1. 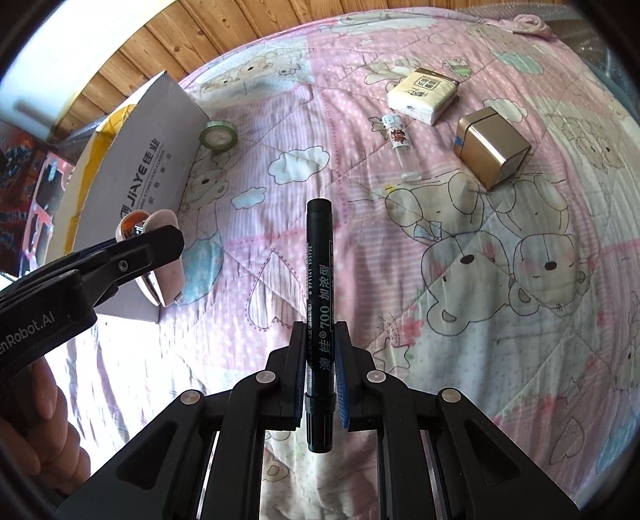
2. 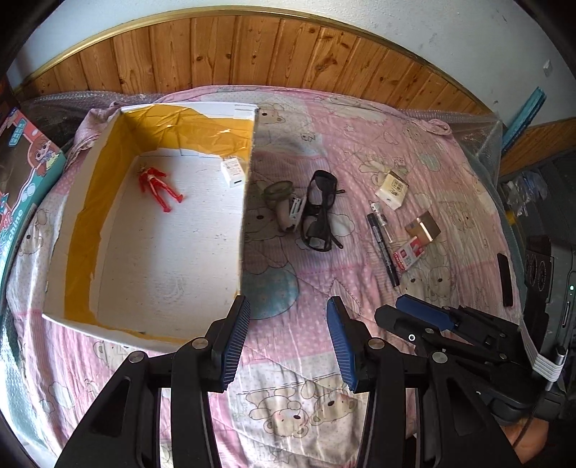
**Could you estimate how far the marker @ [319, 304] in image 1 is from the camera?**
0.116 m

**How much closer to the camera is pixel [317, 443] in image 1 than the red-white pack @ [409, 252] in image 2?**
0.251 m

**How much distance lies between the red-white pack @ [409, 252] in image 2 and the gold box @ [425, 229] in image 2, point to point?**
0.057 m

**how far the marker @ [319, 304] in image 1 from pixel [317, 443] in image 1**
0.075 m

